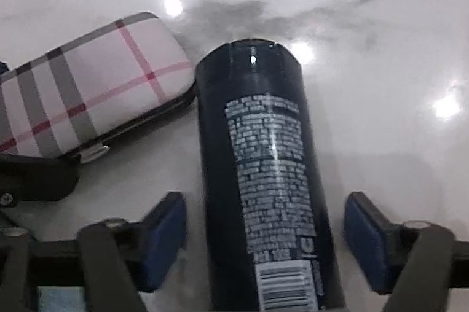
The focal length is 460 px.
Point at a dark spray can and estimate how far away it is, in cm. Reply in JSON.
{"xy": [259, 166], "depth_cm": 13.3}
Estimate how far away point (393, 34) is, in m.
0.223
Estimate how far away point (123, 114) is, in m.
0.173
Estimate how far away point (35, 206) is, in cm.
16.8
